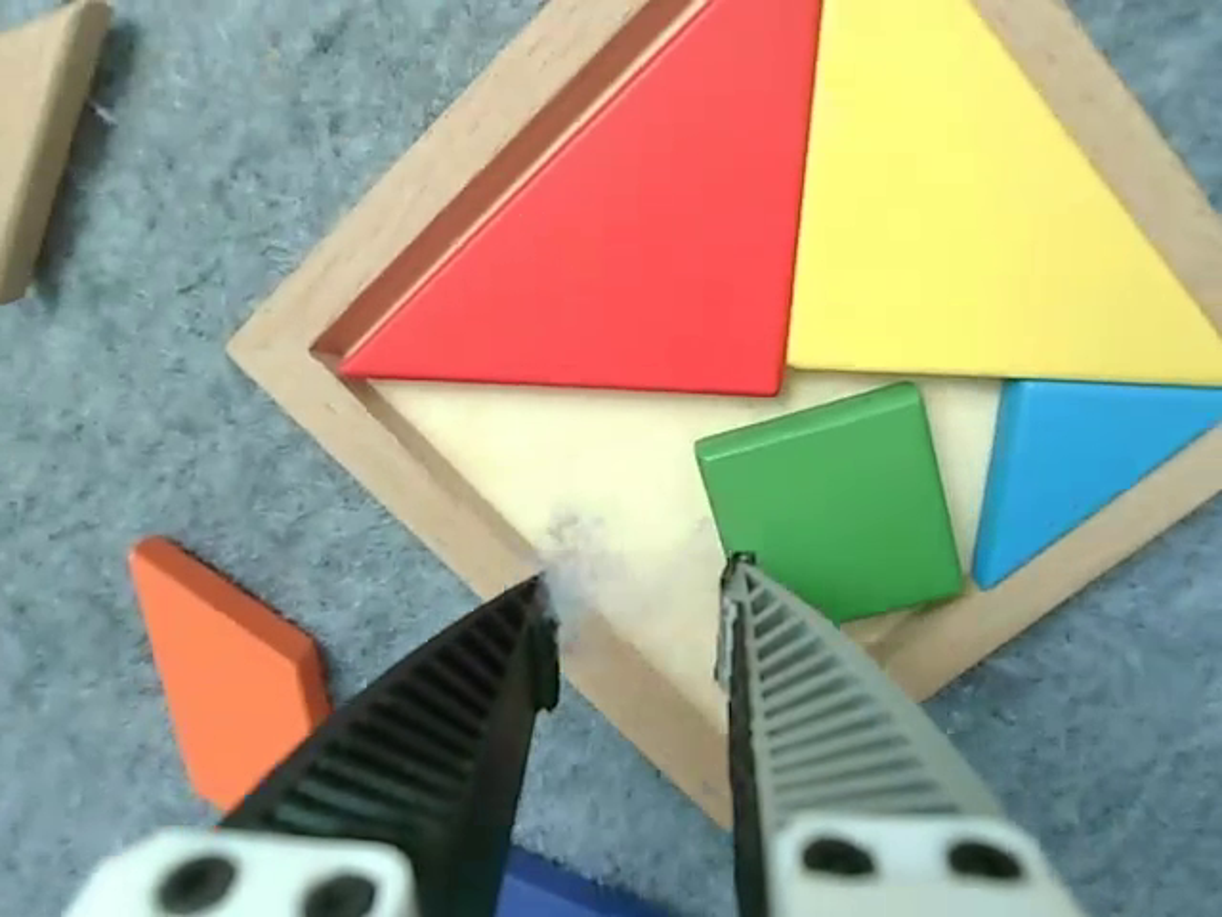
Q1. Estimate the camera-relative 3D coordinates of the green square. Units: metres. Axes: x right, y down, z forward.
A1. 0.034, 0.004, 0.134

